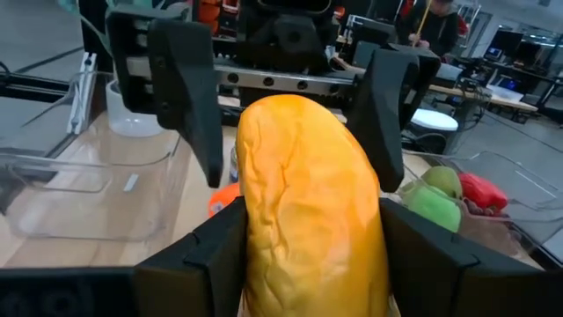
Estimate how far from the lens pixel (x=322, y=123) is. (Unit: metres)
0.103
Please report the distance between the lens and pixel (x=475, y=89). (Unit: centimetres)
236.3
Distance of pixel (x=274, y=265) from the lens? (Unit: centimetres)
7.9
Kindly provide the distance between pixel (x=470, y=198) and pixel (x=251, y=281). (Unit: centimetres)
49.1
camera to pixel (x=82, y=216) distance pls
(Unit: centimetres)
31.4
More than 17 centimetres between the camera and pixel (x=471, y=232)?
yes
